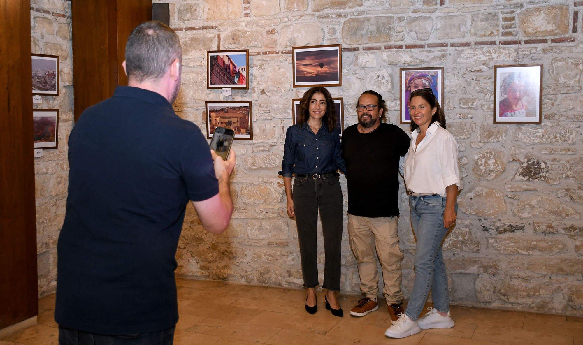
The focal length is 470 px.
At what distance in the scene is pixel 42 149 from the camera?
451cm

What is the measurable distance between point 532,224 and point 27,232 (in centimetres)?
418

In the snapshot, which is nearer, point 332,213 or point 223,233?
point 332,213

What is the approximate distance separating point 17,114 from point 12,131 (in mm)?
140

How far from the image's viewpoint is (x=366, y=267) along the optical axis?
4148 mm

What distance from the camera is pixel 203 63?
16.3 ft

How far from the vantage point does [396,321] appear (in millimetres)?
3680

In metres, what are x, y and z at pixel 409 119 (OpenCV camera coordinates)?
(1.07, -0.48, 4.27)

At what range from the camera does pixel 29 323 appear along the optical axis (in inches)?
152

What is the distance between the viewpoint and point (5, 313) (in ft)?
12.0

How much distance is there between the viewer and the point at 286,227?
4.78 m

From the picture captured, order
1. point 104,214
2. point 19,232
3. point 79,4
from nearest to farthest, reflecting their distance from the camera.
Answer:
point 104,214 → point 19,232 → point 79,4

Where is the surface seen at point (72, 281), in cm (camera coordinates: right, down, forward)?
(-71, 35, 153)

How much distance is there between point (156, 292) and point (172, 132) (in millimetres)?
533

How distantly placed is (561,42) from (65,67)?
454 cm

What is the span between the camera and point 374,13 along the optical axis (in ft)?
14.3

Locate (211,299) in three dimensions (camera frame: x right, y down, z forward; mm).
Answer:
(-760, 1208, 4484)

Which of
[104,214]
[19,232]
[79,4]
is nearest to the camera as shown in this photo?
[104,214]

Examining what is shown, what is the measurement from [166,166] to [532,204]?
139 inches

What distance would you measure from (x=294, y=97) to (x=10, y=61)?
2.42 m

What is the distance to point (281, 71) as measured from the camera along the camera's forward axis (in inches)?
185

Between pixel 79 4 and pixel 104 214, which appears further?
pixel 79 4
